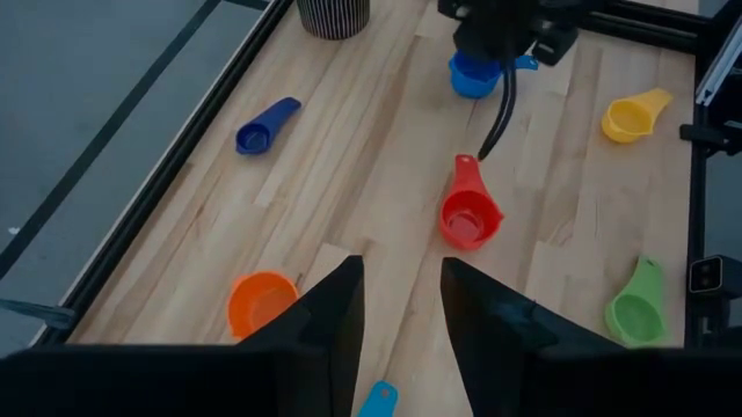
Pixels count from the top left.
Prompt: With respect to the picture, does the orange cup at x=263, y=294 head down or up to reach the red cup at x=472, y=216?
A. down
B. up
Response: B. up

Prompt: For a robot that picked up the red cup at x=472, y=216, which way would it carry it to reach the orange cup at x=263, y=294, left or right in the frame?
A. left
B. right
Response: A. left

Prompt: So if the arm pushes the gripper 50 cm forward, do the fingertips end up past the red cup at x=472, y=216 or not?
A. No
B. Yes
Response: B. Yes

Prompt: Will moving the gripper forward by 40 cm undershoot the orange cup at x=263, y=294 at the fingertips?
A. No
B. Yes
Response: A. No

